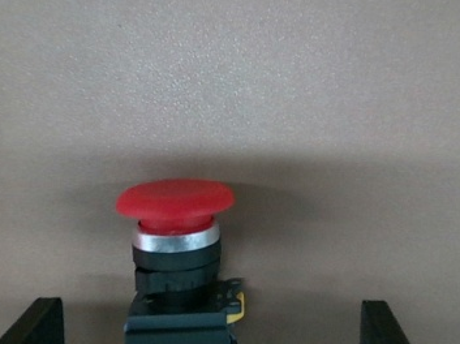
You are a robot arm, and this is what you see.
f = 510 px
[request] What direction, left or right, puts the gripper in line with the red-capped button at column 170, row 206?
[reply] Left!
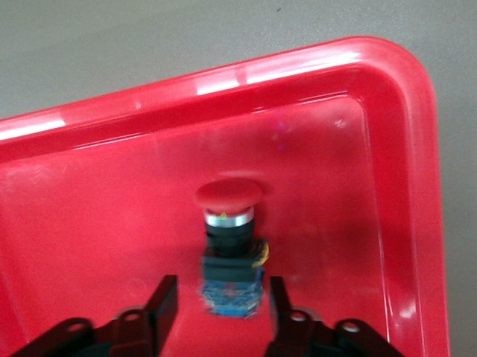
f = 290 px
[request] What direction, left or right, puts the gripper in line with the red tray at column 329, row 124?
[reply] Right!
